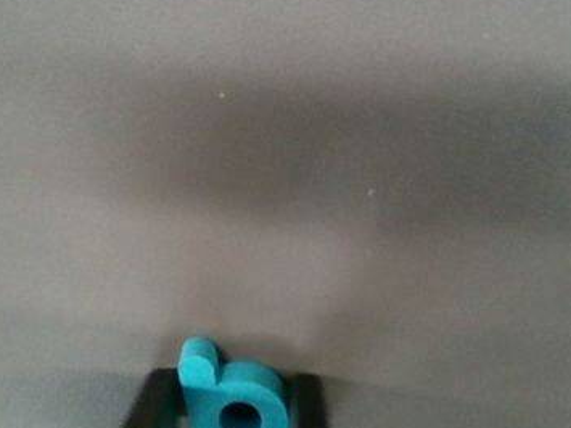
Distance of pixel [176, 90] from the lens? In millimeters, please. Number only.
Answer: 129
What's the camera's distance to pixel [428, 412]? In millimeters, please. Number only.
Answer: 159
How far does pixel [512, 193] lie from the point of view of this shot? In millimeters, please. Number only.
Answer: 136
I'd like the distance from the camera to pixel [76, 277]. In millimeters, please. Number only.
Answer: 145
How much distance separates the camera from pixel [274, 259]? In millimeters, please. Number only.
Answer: 143
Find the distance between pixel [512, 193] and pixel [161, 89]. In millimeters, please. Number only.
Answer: 79
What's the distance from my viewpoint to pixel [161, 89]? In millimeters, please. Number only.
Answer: 129
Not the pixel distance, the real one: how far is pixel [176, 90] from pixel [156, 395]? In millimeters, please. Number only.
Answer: 69
